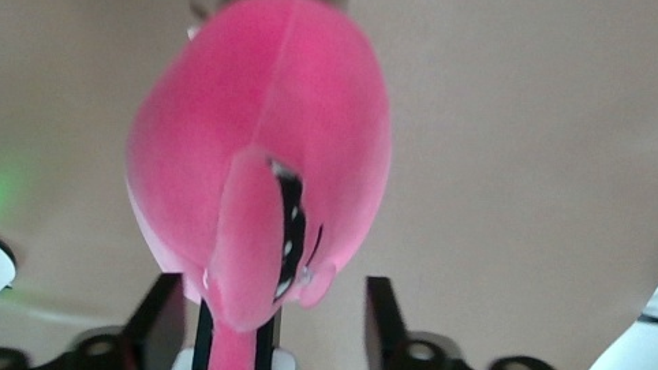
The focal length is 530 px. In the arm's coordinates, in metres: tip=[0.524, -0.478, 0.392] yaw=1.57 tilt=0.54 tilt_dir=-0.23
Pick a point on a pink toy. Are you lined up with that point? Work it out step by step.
Pink toy: pixel (258, 145)
Spot straight below the gripper: (320, 95)
Offset right in the image ≈ -0.026 m
Offset up in the image ≈ -0.006 m
Image right, in the arm's axes = (cos(yaw), sin(yaw)) = (cos(1.57), sin(1.57)) = (0.001, 1.000)
Image up, in the arm's axes = (-sin(yaw), cos(yaw)) = (-1.000, 0.001)
Move = offset right × image right + offset up × image up = -0.026 × (0.001, 1.000) + (-0.006) × (-1.000, 0.001) = (0.006, -0.026) m
Goal = tip + move = (0.524, -0.478) + (0.006, -0.026) = (0.530, -0.504) m
Length of the move = √(0.006² + (-0.026)²) = 0.027 m
Lined up (within 0.02 m)? 0.027 ≥ 0.02, so no
